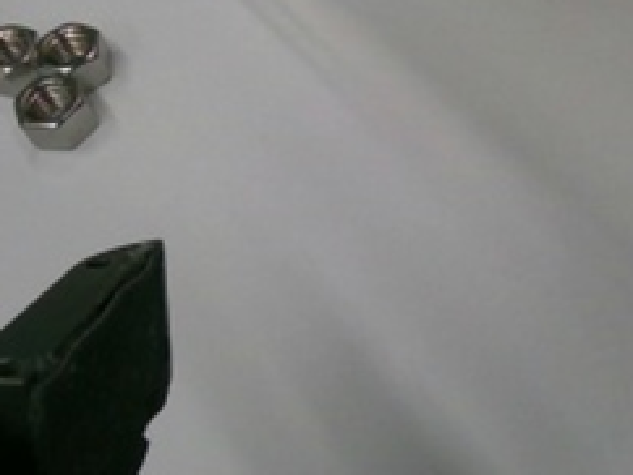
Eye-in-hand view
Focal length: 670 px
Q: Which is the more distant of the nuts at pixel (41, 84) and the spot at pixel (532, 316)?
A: nuts at pixel (41, 84)
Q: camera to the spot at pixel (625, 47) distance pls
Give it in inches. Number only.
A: 8.1
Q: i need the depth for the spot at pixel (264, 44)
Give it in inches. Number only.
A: 9.0
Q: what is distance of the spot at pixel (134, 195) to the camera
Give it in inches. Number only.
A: 8.1
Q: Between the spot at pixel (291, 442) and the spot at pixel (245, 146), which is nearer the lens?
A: spot at pixel (291, 442)
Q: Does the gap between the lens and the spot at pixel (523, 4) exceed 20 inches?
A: Nope
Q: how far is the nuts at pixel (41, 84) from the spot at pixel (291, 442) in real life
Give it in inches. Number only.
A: 5.4
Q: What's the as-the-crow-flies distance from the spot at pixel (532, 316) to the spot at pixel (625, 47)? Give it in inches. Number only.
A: 3.8
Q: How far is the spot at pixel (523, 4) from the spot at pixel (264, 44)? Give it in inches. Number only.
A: 3.5
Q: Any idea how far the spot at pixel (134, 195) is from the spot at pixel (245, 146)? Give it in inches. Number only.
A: 1.4
